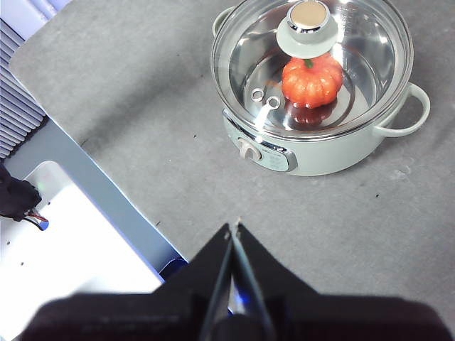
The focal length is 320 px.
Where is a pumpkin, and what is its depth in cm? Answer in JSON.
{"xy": [312, 79], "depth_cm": 41.6}
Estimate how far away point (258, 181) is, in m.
0.497
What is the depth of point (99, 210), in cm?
52.9
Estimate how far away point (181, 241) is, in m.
0.487
